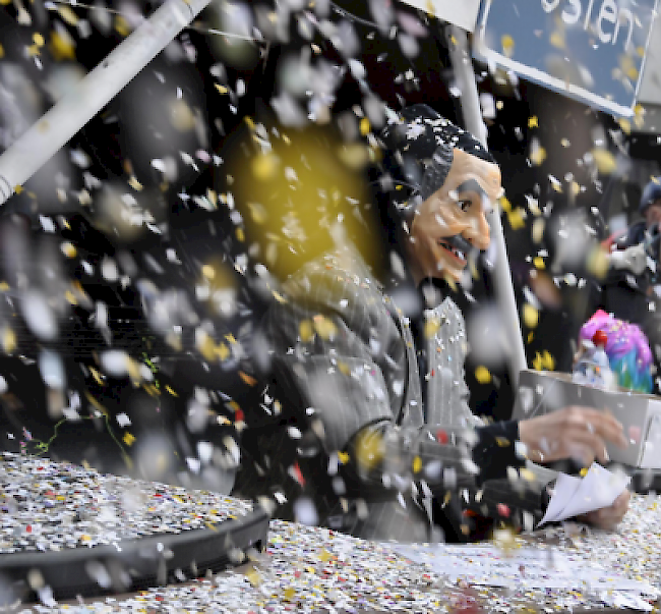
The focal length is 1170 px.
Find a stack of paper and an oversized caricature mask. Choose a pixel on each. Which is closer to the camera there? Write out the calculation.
Stack of paper: pixel (584, 493), depth ≈ 183.1 cm
Oversized caricature mask: pixel (440, 190), depth ≈ 205.3 cm
Depths: 183.1 < 205.3
Closer to the camera: stack of paper
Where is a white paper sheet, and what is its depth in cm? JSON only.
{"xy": [521, 568], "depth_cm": 162.0}
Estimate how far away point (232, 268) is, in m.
2.707
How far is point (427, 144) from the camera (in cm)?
207.4
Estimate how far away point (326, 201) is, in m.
2.701
